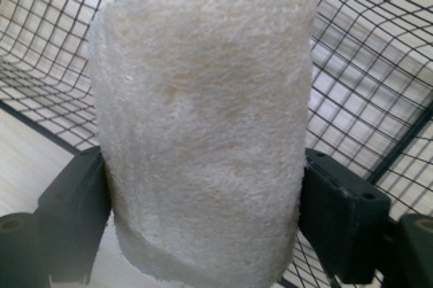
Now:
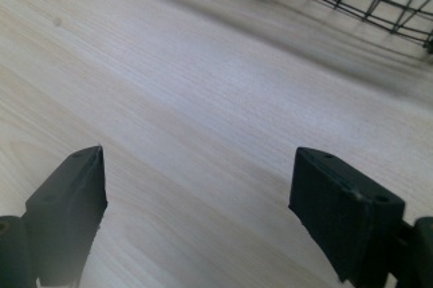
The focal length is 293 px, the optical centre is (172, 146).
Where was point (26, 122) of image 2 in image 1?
hidden
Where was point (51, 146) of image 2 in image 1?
hidden
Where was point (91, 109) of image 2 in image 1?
[111, 244]
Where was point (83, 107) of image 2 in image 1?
[106, 242]
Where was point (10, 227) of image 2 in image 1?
on the gripper
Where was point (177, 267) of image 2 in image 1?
out of view
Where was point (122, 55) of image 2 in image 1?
hidden
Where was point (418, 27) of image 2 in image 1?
hidden
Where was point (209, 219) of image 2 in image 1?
out of view
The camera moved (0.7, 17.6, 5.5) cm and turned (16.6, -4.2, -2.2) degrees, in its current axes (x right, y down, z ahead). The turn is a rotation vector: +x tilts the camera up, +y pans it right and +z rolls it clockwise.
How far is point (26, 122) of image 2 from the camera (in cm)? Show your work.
Match in image 1: hidden, so can't triangulate
Depth ≈ 18.2 cm
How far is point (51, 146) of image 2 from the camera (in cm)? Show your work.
Match in image 1: hidden, so can't triangulate
Depth ≈ 17.5 cm
